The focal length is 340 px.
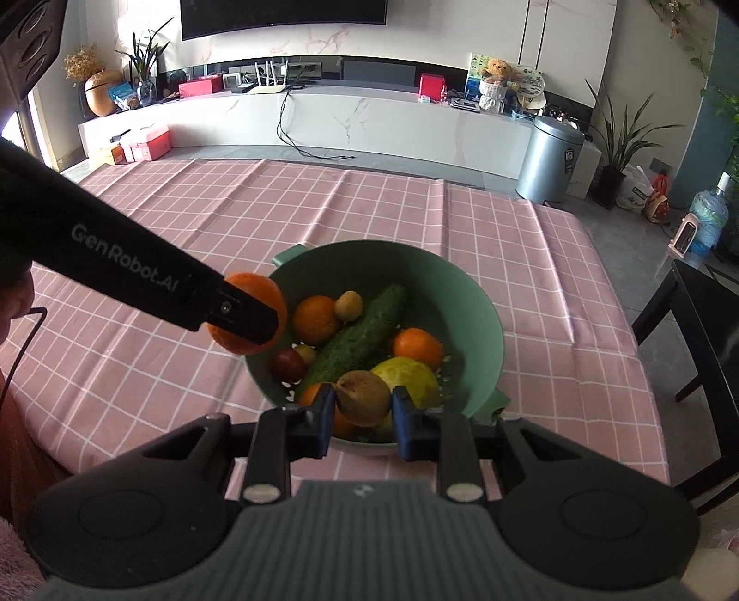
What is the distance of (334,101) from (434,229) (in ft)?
4.537

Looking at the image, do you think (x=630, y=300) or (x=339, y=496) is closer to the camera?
(x=339, y=496)

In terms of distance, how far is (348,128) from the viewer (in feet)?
5.170

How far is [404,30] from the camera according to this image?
1331mm

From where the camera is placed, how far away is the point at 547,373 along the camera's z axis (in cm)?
31.8

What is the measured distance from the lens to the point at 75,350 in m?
0.299

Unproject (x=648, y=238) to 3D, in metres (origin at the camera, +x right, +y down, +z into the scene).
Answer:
(1.570, -0.405, 1.404)

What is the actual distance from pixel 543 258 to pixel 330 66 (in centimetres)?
175.5

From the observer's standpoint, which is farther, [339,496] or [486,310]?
[486,310]

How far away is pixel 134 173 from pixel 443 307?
2.425ft

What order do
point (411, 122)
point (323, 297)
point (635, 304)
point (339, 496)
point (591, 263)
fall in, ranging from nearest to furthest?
point (339, 496) → point (323, 297) → point (591, 263) → point (635, 304) → point (411, 122)

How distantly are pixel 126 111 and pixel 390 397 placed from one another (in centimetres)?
252.7

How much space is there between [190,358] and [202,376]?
2.6 cm

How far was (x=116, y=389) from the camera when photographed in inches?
10.88

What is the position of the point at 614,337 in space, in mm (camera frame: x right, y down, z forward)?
(316, 33, 356)

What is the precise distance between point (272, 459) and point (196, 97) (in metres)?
2.230

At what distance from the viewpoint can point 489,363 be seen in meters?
0.250

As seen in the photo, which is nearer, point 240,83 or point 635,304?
point 635,304

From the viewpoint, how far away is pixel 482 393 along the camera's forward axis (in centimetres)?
22.6

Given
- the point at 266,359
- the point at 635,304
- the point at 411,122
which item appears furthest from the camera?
the point at 411,122

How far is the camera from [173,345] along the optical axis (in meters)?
0.319

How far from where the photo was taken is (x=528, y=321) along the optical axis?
1.205 ft

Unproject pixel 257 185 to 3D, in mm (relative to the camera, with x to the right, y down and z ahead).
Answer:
(-186, -217, 550)
